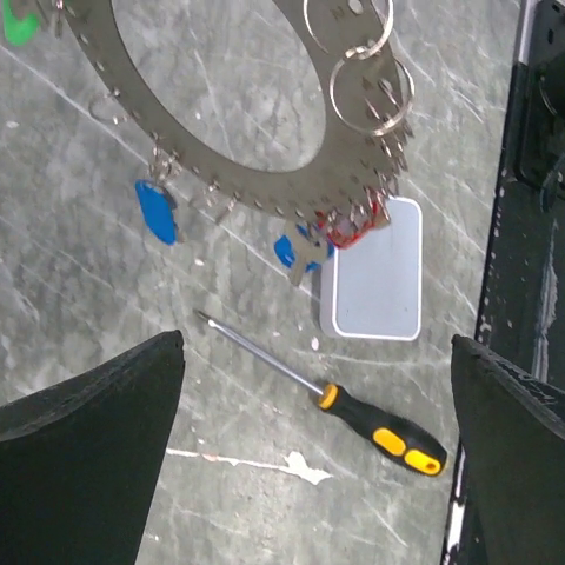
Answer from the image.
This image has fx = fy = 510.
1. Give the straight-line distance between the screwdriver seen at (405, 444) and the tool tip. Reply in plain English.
Measured at the fingertips, my distance to the screwdriver seen at (405, 444) is 217 mm.
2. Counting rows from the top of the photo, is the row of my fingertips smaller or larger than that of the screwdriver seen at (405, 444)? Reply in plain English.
The row number is smaller for the fingertips.
